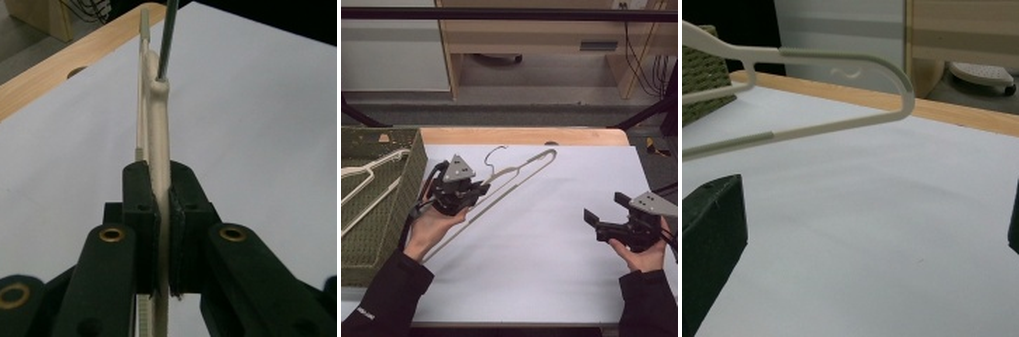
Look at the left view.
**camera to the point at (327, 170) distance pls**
12.7 inches.

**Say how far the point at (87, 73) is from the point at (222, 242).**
15.3 inches.

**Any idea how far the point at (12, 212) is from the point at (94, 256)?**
9.9 inches.

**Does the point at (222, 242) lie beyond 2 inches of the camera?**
Yes.

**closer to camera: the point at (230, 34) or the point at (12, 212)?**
The point at (12, 212).

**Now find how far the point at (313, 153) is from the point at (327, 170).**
0.9 inches.

